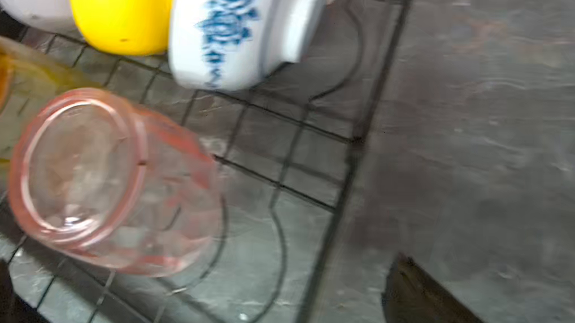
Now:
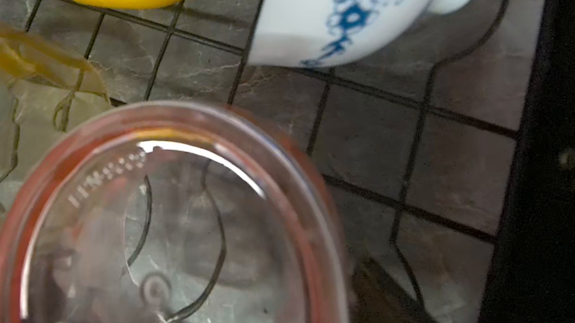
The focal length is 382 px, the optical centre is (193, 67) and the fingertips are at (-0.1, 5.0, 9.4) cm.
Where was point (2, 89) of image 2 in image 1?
[51, 86]
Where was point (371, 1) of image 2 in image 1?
[220, 49]
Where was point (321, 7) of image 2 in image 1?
[196, 51]
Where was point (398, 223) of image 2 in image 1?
[276, 196]
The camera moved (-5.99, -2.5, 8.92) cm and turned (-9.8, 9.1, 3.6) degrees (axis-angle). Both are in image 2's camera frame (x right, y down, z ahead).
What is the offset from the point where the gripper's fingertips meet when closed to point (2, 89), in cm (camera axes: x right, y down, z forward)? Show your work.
Same point in image 1: (51, 86)
Lens distortion: small
Without the rotation = (51, 86) rotated by (9.8, -9.1, -3.6) degrees = (-24, 31)
Disparity in y = 31 − 89 = -58 px
Pixels from centre = 31 − 67 = -36 px
Depth = (focal length × move down − pixels from centre × move ahead) ÷ disparity = (382 × (-2.5) − (-36) × 8.92) ÷ (-58) = (-955 − (-321.12)) ÷ (-58) = -633.88 ÷ (-58) = 10.9 cm
Right of the camera = (x − centre x) × depth ÷ focal length = (2 − 193) × 10.9 ÷ 382 = -5.5 cm
Down from the camera = (y − centre y) × depth ÷ focal length = (89 − 67) × 10.9 ÷ 382 = 0.6 cm
From the fingertips = (right, down, depth) − fingertips = (-5.5, 0.6, 10.9) − (-0.1, 5.0, 9.4) = (-5.4, -4.4, 1.5) cm
If I closed now, would that point be between the fingertips? no
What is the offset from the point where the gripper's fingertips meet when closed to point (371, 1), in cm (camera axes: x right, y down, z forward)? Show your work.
Same point in image 1: (220, 49)
Lens distortion: small
Without the rotation = (220, 49) rotated by (9.8, -9.1, -3.6) degrees = (156, -18)
Disparity in x = 156 − 371 = -215 px
Pixels from centre = 156 − 193 = -37 px
Depth = (focal length × move right − pixels from centre × move ahead) ÷ disparity = (382 × (-5.99) − (-37) × 8.92) ÷ (-215) = (-2288.18 − (-330.04)) ÷ (-215) = -1958.14 ÷ (-215) = 9.1 cm
Right of the camera = (x − centre x) × depth ÷ focal length = (371 − 193) × 9.1 ÷ 382 = 4.2 cm
Down from the camera = (y − centre y) × depth ÷ focal length = (1 − 67) × 9.1 ÷ 382 = -1.6 cm
From the fingertips = (right, down, depth) − fingertips = (4.2, -1.6, 9.1) − (-0.1, 5.0, 9.4) = (4.3, -6.6, -0.3) cm
If I closed now, would that point be between the fingertips? no
